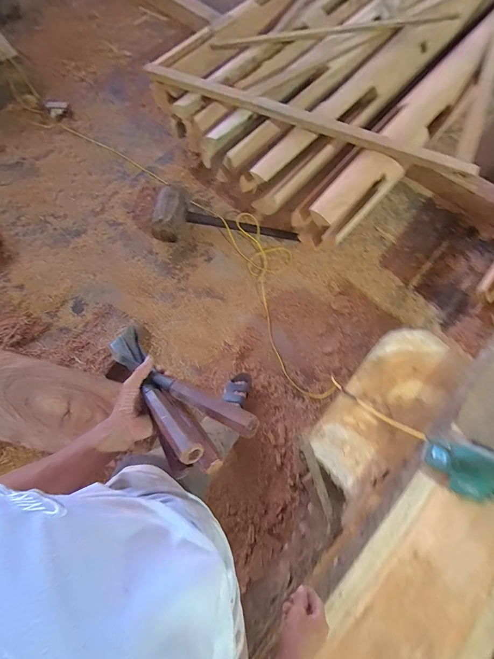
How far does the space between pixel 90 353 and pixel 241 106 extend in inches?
56.78

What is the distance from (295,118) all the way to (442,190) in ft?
2.595

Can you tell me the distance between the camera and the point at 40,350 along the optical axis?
59.34 inches

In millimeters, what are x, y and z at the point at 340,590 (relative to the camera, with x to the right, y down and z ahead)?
(231, 646, 806)

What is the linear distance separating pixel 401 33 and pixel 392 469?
92.61 inches

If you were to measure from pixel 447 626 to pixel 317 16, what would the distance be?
2.851 metres

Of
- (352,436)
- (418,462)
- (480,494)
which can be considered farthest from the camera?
(352,436)

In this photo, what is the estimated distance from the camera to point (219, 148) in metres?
1.600

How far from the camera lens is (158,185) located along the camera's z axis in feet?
6.015

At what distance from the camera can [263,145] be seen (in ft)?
5.388

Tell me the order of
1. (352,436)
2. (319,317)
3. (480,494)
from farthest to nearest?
1. (319,317)
2. (352,436)
3. (480,494)

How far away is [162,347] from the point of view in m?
1.500

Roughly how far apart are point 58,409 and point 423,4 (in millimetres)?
2867

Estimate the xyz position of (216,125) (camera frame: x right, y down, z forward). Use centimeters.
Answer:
(-15.2, -100.2, 159.6)

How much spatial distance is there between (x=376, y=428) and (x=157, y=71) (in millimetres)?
2029

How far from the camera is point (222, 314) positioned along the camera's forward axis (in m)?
1.555

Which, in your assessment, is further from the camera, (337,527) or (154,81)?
(154,81)

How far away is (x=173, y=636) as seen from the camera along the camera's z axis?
0.274 meters

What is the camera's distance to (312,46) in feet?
5.811

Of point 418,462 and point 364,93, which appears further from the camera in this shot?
point 364,93

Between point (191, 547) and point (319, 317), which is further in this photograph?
point (319, 317)

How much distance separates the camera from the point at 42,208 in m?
1.919

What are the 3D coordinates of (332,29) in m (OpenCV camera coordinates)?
(0.486, -1.699, 1.842)
